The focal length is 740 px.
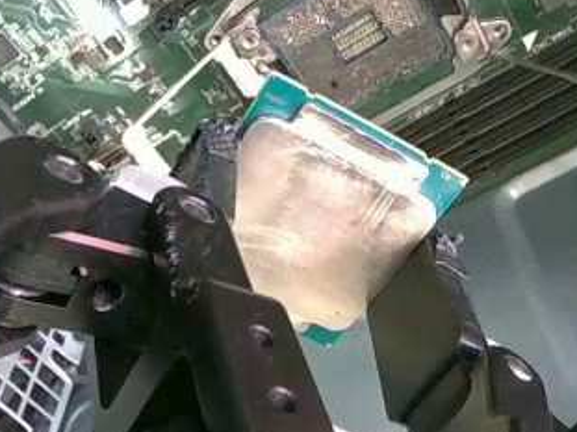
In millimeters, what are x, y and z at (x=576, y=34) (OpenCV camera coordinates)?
(110, -69, 289)

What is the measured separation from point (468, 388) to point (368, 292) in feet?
0.142

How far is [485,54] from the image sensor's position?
0.291m

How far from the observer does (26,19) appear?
28.7 centimetres

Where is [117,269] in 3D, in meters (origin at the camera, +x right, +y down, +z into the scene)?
(-0.025, 0.008, 0.105)

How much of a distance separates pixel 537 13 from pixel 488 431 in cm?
22.4

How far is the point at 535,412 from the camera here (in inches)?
4.20

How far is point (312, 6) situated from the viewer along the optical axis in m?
0.281

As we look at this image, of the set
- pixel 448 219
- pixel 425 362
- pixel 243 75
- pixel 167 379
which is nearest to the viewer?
pixel 167 379

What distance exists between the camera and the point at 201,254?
0.331 feet

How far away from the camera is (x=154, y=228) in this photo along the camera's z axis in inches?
4.25

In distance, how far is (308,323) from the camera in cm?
16.2

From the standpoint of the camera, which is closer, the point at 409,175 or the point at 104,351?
the point at 104,351

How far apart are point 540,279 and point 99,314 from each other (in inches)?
8.14

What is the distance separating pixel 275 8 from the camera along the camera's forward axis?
0.926 ft

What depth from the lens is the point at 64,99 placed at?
30.4cm

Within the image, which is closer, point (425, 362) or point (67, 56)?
point (425, 362)

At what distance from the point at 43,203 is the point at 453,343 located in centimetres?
7.1

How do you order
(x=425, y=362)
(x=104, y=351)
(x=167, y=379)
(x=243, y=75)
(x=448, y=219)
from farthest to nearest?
(x=448, y=219)
(x=243, y=75)
(x=425, y=362)
(x=104, y=351)
(x=167, y=379)

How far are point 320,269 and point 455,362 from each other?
0.128 feet

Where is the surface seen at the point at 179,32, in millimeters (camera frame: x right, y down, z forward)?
(-43, -71, 290)

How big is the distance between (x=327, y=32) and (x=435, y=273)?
16.7 cm
